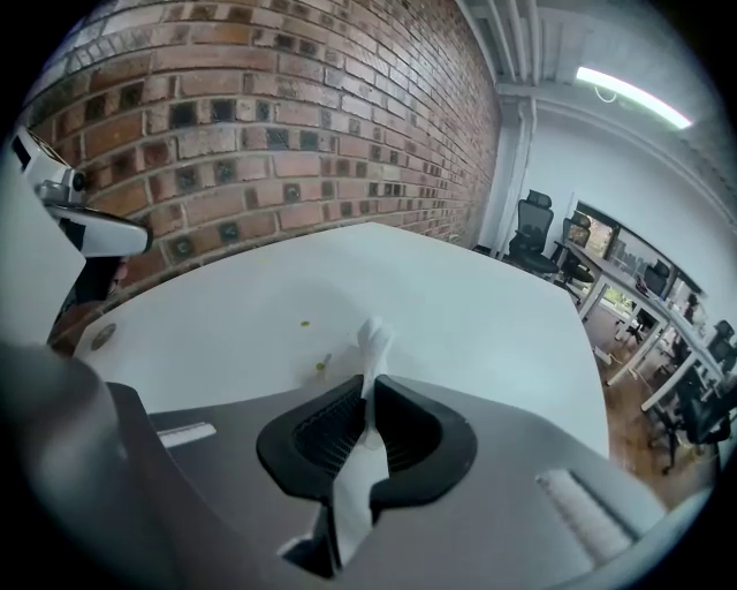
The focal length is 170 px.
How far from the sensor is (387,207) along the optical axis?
627 mm

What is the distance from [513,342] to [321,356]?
0.200m

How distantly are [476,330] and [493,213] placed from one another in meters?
3.271

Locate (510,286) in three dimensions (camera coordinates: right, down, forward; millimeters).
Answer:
(251, -8, 260)

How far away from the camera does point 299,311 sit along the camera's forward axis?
186 millimetres

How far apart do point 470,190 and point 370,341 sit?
6.218ft

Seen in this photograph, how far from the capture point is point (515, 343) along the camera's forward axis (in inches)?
6.08

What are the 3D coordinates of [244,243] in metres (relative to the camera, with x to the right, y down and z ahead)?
(-0.272, -0.102, 0.322)

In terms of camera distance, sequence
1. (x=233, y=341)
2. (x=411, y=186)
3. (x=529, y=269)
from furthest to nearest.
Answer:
1. (x=529, y=269)
2. (x=411, y=186)
3. (x=233, y=341)

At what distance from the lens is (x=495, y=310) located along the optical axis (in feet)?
0.662

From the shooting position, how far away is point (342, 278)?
24.9 centimetres

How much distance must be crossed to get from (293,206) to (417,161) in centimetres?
59.8

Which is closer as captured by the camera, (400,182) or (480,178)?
(400,182)

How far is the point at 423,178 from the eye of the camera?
0.726 metres

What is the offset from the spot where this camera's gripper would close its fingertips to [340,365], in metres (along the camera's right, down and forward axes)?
(-0.017, 0.009, 0.028)

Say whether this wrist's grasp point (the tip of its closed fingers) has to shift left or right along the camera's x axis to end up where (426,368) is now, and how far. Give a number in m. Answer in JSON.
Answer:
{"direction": "right", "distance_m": 0.055}

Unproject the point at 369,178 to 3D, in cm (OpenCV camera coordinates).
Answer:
(-0.3, -36.2, 50.0)

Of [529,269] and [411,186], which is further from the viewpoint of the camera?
[529,269]

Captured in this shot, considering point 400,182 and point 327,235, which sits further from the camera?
point 400,182

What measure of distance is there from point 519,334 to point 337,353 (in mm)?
207

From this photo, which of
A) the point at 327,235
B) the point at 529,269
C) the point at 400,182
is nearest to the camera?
the point at 327,235

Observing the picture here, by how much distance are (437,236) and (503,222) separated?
2115 mm

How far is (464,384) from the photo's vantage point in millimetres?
121

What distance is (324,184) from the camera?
1.325ft

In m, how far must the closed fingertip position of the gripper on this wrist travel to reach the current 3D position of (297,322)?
0.097

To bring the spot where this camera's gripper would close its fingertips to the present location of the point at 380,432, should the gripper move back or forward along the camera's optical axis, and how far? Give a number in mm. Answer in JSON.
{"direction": "back", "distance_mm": 20}

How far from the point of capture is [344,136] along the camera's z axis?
0.372 m
